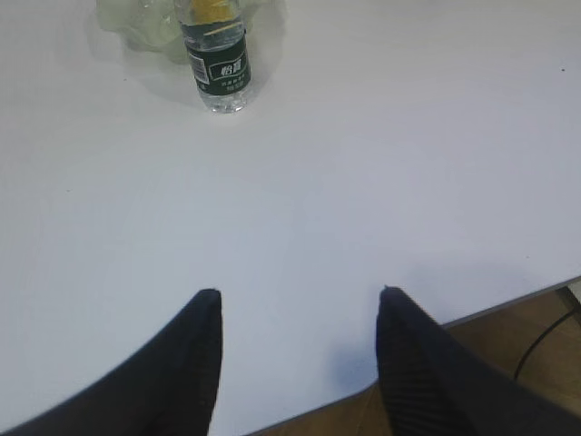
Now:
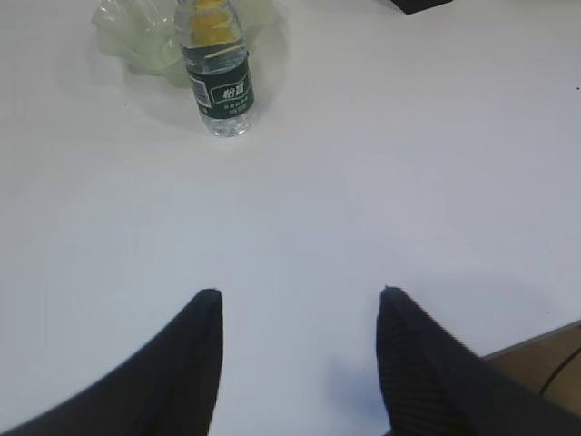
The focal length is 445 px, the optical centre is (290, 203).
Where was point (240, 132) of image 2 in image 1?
[237, 108]
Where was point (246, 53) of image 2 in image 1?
[243, 30]
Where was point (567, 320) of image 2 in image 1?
[541, 286]
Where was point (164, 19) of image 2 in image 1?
out of view
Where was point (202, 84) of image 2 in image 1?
[201, 60]
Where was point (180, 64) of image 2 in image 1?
[179, 41]
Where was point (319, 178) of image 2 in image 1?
[313, 154]
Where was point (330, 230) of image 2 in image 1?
[323, 203]
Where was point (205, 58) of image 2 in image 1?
[204, 36]
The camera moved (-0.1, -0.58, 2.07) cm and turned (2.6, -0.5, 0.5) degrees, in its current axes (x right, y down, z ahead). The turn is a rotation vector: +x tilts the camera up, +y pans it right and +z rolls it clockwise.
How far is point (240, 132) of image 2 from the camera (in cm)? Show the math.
Same point in image 1: (237, 108)
Lens distortion: small
With the camera's turn undone = (237, 108) rotated by (-2.6, 0.5, -0.5) degrees = (241, 129)
Disparity in y = 129 - 132 = -3 px, too small to triangulate
Depth by eye ≈ 46.9 cm
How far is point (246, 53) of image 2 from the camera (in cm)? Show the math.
Same point in image 1: (243, 30)
Lens distortion: small
With the camera's turn undone = (243, 30) rotated by (-2.6, 0.5, -0.5) degrees = (246, 53)
Disparity in x = 246 - 246 = 0 px, too small to triangulate
Depth by eye ≈ 42.1 cm
